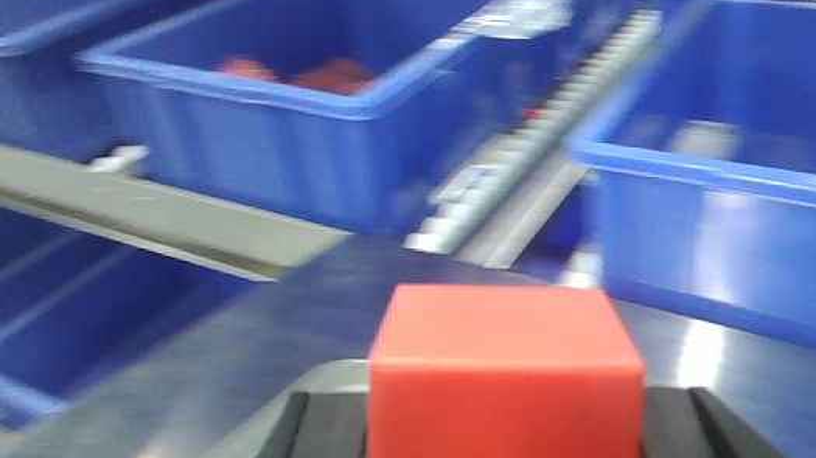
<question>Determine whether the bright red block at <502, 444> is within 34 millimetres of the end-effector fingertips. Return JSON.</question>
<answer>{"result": true}</answer>
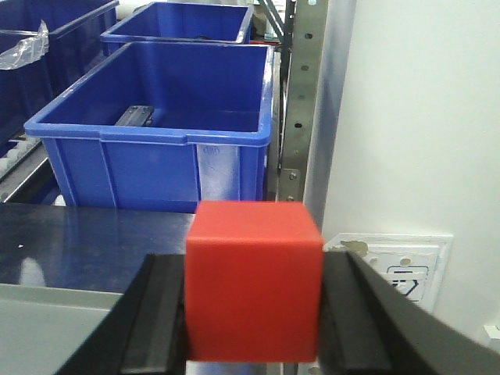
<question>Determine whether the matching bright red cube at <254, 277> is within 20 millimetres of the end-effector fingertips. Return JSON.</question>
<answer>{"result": false}</answer>
